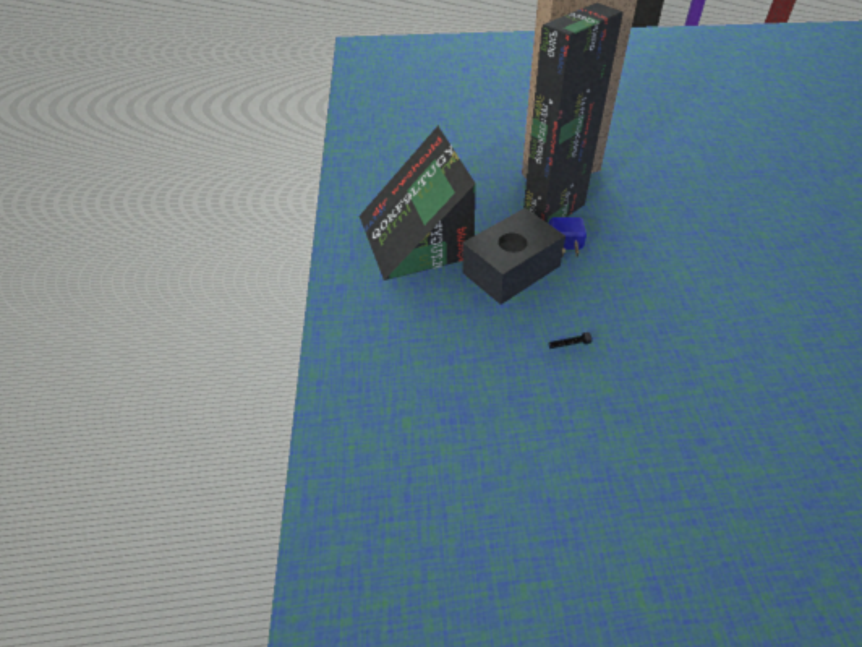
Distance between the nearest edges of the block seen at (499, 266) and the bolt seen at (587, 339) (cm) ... 5.5cm
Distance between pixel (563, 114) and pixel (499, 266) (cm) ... 13.0cm
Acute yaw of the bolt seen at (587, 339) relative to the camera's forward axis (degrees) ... 82°
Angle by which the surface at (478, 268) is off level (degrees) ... 89°
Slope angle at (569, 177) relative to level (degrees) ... 90°
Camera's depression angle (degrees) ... 50°
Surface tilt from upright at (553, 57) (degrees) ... 0°
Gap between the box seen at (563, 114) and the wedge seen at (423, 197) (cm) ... 6.1cm
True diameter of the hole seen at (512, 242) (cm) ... 2.5cm
